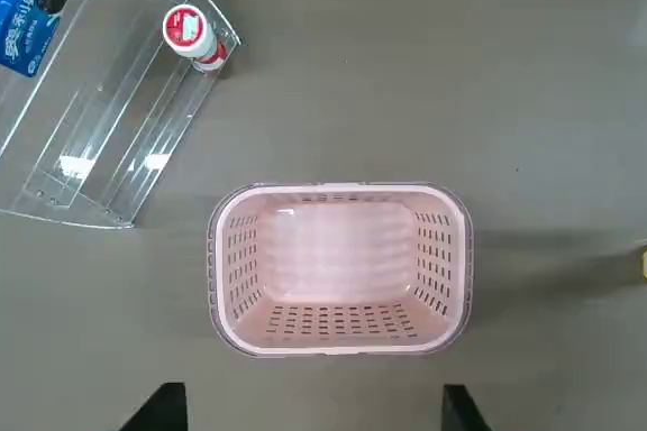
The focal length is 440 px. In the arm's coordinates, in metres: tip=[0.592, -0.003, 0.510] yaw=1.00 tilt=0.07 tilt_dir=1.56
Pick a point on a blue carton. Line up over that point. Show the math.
Blue carton: at (19, 5)
Spot straight below the gripper: (321, 252)
Offset right in the picture ≈ -0.262 m
Offset up in the picture ≈ 0.245 m
Picture right, in the arm's axes = (cos(yaw), sin(yaw)) = (cos(1.00), sin(1.00)) = (0.540, 0.841)
Picture up, in the arm's axes = (-sin(yaw), cos(yaw)) = (-0.841, 0.540)
Move = offset right * picture right + offset up * picture up = -0.262 * (0.540, 0.841) + 0.245 * (-0.841, 0.540) = (-0.348, -0.088) m
Goal = tip + move = (0.592, -0.003) + (-0.348, -0.088) = (0.244, -0.091) m
Length of the move = sqrt((-0.348)^2 + (-0.088)^2) = 0.359 m
Lined up already (within 0.02 m)? 0.359 >= 0.02, so no
